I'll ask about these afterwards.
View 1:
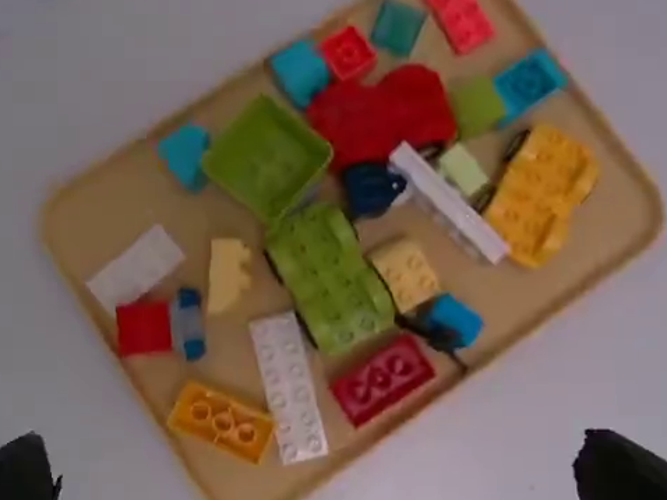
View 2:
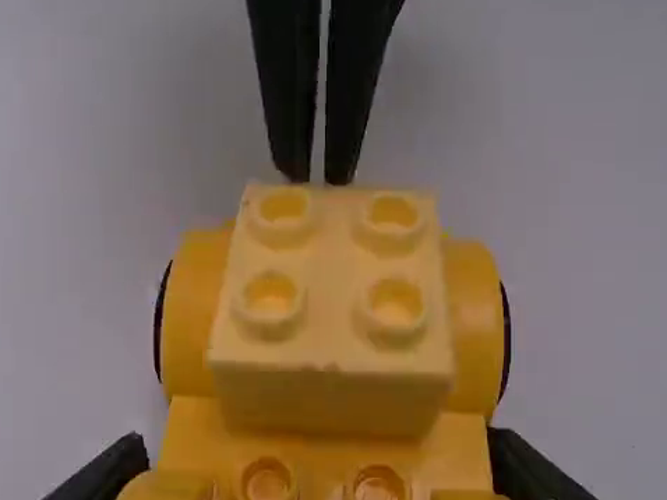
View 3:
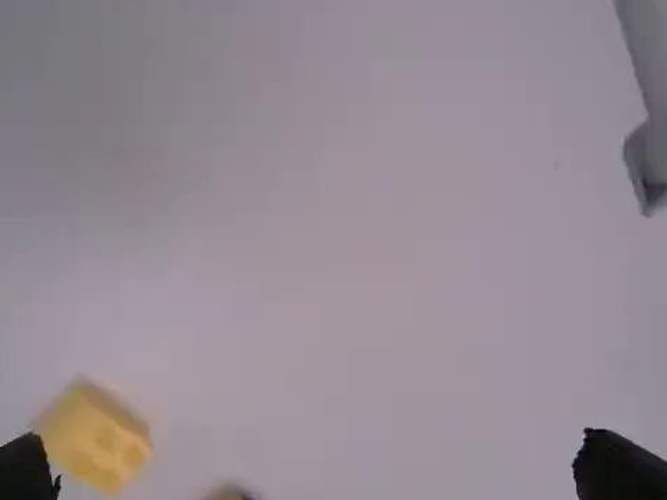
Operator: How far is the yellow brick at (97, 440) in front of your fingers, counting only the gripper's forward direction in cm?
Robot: 12
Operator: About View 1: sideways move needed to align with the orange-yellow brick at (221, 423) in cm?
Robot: 6 to the left
